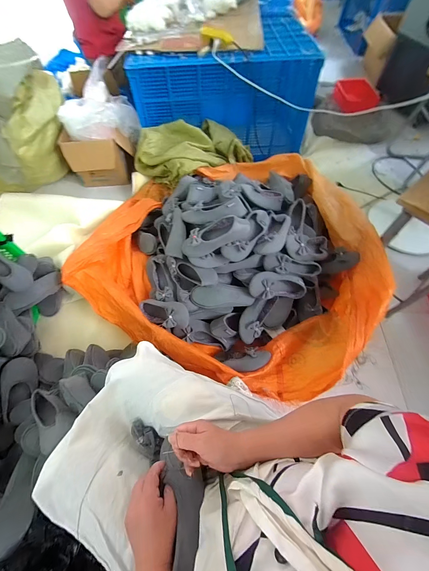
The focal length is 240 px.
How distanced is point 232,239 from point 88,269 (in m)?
0.652

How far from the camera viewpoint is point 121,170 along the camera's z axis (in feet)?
4.765

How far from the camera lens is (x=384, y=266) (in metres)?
0.770

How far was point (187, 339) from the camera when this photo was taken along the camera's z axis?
0.902 metres

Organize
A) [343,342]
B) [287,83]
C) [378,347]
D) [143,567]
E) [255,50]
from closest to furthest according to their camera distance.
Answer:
[143,567] < [343,342] < [378,347] < [255,50] < [287,83]

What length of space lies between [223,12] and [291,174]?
1.206 metres

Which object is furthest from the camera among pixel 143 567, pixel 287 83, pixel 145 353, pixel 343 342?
pixel 287 83

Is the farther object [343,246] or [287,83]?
[287,83]

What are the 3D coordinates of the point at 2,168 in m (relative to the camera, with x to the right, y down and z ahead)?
(-1.112, -0.615, 1.235)

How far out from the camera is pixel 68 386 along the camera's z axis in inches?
25.42

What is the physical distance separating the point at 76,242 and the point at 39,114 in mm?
695

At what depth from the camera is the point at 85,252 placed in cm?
100.7

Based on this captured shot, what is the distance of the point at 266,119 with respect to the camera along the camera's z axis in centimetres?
140.5

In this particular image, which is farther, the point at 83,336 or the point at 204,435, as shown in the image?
the point at 83,336

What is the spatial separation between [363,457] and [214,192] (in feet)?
3.000

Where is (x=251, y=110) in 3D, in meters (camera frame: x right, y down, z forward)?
(0.210, -1.008, 1.359)

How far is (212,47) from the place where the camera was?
120.8cm

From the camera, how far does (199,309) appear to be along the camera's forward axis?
0.912 meters

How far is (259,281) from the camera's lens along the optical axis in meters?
0.844

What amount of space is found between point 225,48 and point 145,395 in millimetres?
1663

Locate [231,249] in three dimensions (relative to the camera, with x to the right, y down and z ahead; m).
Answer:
(0.056, -0.124, 0.803)

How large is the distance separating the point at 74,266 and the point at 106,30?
151.0 cm

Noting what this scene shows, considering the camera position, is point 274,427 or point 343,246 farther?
point 343,246
